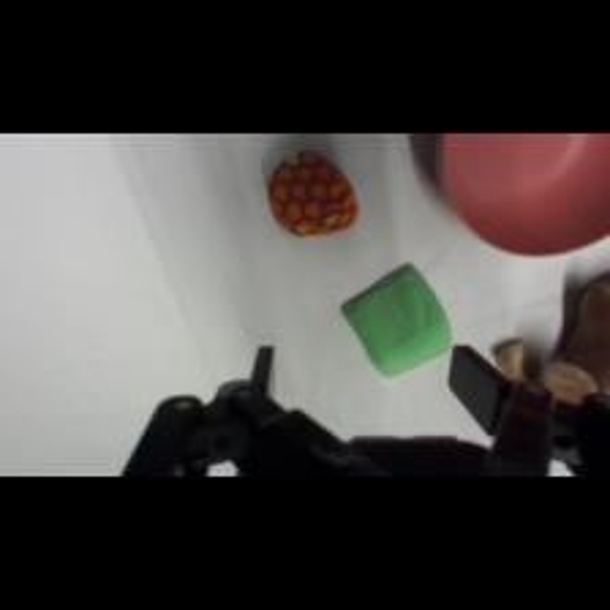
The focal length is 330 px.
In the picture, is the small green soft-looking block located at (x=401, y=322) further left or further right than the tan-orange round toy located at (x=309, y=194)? right
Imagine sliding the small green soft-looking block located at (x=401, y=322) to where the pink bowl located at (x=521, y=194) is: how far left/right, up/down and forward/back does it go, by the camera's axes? right 0.099 m; up 0.112 m; back 0.017 m
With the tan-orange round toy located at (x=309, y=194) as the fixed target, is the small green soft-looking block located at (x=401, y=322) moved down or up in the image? up
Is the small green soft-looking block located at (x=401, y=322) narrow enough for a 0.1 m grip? yes
